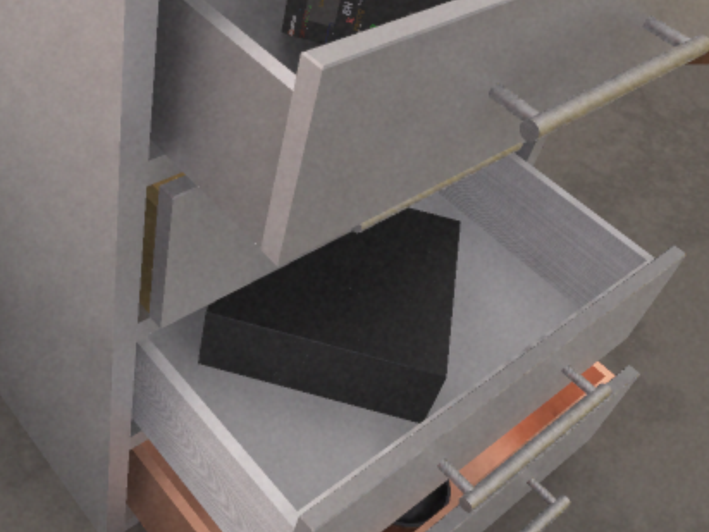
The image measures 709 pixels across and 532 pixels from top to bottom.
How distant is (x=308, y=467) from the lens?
613mm

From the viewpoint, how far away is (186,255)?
18.81 inches

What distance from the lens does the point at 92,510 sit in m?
0.682

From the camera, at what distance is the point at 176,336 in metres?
0.664

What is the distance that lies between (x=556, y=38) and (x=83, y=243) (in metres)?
0.272

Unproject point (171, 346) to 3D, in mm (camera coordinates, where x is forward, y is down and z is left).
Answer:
(657, 62, 140)

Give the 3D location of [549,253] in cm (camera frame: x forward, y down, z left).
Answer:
(78.5, -1.1, -17.1)

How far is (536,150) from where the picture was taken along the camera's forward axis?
0.784 metres

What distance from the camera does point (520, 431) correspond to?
2.752ft

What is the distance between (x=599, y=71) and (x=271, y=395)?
0.320m

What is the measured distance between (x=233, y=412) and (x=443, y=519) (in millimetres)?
169

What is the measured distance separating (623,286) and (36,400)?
18.03 inches

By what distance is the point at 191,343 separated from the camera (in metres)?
0.663

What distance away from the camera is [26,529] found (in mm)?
682

